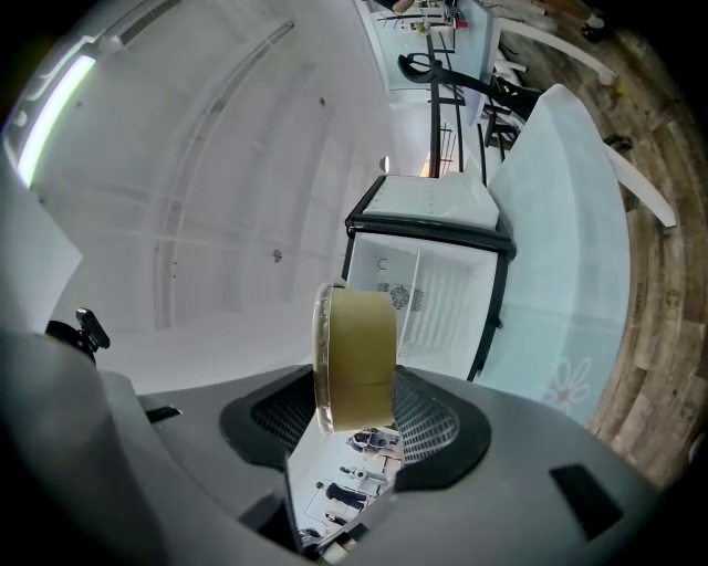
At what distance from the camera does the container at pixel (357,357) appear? 9.8 centimeters
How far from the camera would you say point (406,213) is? 41.6 centimeters
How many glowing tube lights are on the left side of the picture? Just one.
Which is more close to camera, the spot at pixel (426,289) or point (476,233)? point (476,233)
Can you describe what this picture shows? A grey gripper with black pads holds a round, pale yellow container in front of an open white bin with black edges, in a room with white walls and a wood-look floor.
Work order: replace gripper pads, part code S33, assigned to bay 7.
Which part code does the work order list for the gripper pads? The part code listed is S33.
